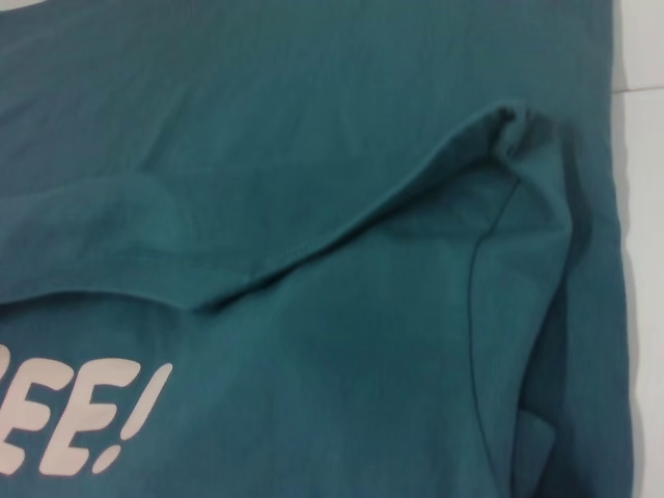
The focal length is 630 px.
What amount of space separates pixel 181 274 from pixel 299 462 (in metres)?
0.126

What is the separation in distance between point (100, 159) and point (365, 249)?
0.210 meters

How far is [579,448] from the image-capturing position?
0.209 metres

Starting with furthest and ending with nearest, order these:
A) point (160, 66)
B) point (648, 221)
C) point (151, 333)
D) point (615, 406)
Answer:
point (160, 66) > point (151, 333) > point (648, 221) > point (615, 406)

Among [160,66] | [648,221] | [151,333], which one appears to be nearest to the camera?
[648,221]

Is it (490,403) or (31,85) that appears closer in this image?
(490,403)

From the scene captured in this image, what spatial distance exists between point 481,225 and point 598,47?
12.0 cm

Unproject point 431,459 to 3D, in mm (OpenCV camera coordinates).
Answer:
(31, 70, 213)

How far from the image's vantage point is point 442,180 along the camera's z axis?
0.286 metres

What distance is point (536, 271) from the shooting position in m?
0.247

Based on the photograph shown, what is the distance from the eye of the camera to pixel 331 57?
1.260 ft

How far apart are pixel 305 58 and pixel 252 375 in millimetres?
215

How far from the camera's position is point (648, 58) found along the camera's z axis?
0.301m

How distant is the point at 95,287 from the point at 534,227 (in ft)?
0.728

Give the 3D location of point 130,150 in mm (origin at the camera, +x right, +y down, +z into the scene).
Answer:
(-131, -63, 396)

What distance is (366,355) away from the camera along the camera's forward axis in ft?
0.807

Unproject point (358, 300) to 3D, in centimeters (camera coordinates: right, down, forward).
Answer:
(0.8, 2.1, 26.4)

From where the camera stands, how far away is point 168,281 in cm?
31.7

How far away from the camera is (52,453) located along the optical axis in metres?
0.278

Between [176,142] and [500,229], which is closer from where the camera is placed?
[500,229]

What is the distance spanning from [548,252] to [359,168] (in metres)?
0.110

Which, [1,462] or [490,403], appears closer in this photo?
[490,403]

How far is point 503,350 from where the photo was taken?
23.3cm
